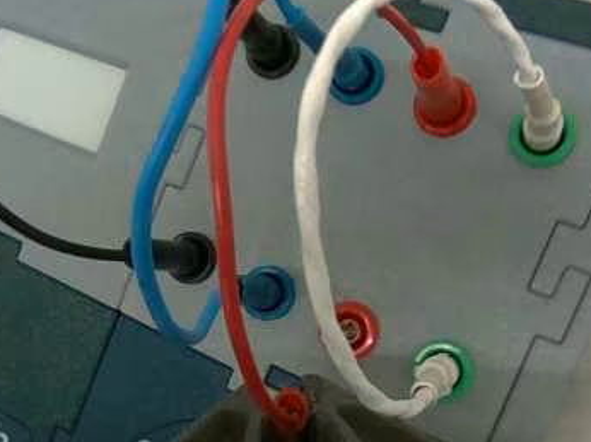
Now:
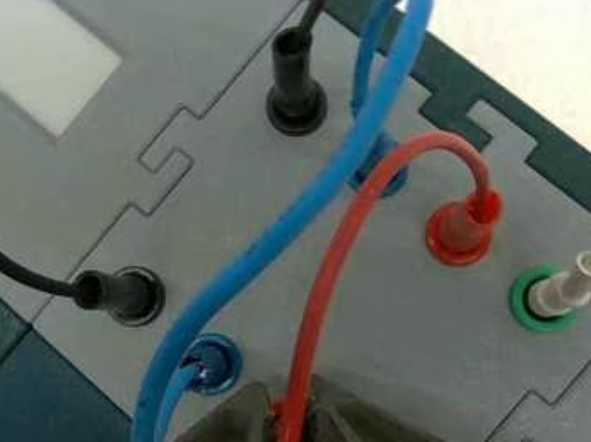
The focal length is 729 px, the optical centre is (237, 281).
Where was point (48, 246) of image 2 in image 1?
[113, 242]
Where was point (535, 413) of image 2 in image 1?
[569, 241]
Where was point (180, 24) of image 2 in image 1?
[160, 24]
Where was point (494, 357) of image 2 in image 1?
[513, 203]
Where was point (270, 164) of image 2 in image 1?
[266, 108]
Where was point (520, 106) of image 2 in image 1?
out of view
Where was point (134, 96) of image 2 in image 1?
[142, 96]
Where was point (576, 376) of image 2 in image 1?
out of view
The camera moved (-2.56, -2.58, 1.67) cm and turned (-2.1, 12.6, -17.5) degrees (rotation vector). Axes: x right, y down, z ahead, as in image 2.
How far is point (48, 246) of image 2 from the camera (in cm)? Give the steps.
Match in image 1: (113, 242)
Lens distortion: small
Without the rotation = (113, 242) rotated by (2.1, -12.6, 17.5) degrees = (-36, 149)
Parallax in y = 149 - 246 = -97 px
Pixels from centre = 149 - 281 = -132 px
Depth = (focal length * move down - pixels from centre * move ahead) / parallax = (729 * (-2.58) - (-132) * 1.67) / (-97) = (-1880.82 - (-220.44)) / (-97) = -1660.38 / (-97) = 17.1 cm
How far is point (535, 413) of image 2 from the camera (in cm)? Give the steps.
Match in image 1: (569, 241)
Lens distortion: small
Without the rotation = (569, 241) rotated by (2.1, -12.6, 17.5) degrees = (394, 290)
Parallax in x = 394 - 535 = -141 px
Pixels from centre = 394 - 237 = 157 px
Depth = (focal length * move right - pixels from centre * move ahead) / parallax = (729 * (-2.56) - 157 * 1.67) / (-141) = (-1866.24 - 262.19) / (-141) = -2128.43 / (-141) = 15.1 cm
